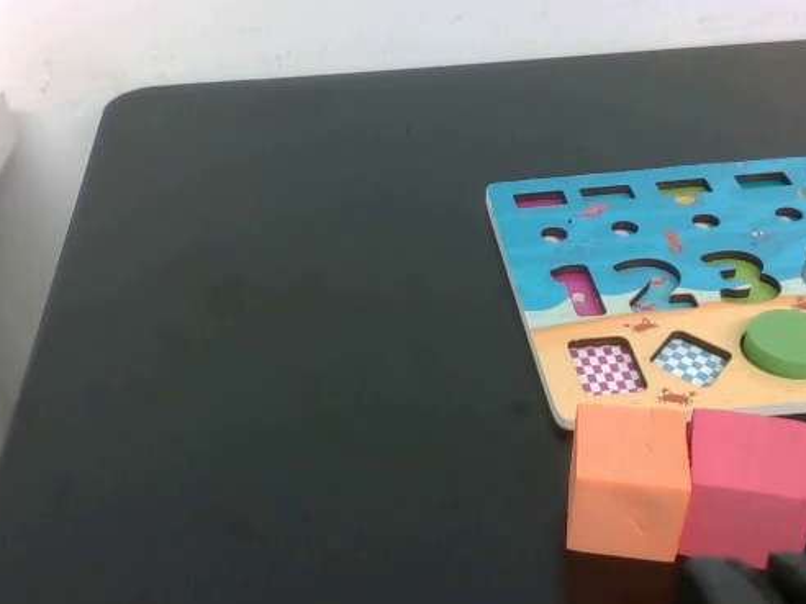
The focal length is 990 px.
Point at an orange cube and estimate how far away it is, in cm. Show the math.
Pixel: (631, 470)
Edges: (625, 555), (635, 408)
Size in the image = √((635 − 625)² + (555 − 408)²) = 147 px
Physical size ≈ 5.1 cm
Distance from the camera = focal length × physical size / size in the image = 990 × 5.1 / 147 = 34.3 cm
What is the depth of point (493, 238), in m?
0.505
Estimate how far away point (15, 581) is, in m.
0.341
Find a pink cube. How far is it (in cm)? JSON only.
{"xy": [754, 504], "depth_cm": 32.1}
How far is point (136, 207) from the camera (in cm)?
53.9
